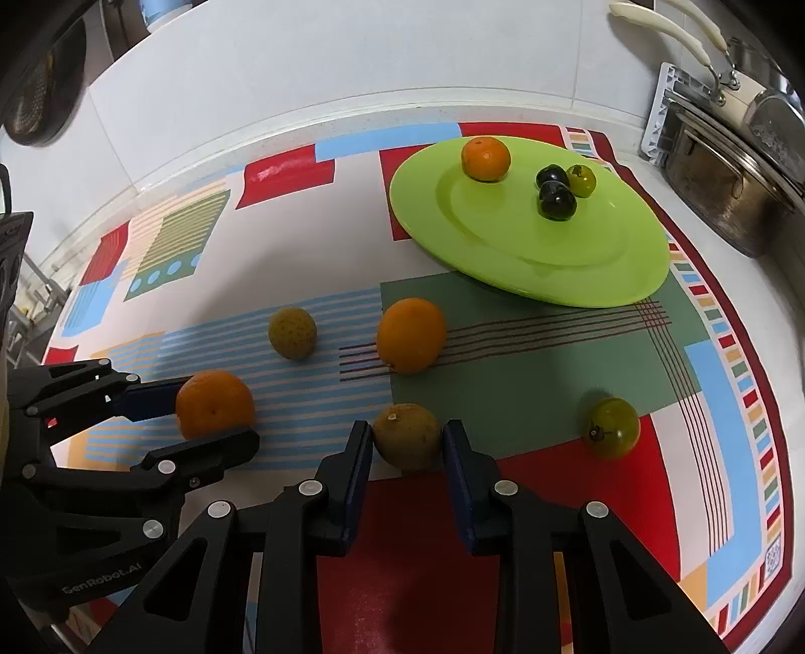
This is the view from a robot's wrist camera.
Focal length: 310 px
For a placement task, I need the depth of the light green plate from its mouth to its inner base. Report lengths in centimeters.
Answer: 1.5 cm
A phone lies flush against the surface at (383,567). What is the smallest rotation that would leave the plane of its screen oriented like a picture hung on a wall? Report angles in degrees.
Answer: 90 degrees
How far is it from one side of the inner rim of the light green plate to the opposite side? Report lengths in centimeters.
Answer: 19.5 cm
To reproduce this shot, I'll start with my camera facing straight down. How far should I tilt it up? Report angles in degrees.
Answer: 34 degrees
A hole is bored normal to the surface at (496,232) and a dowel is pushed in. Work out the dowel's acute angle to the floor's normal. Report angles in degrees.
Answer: 2 degrees
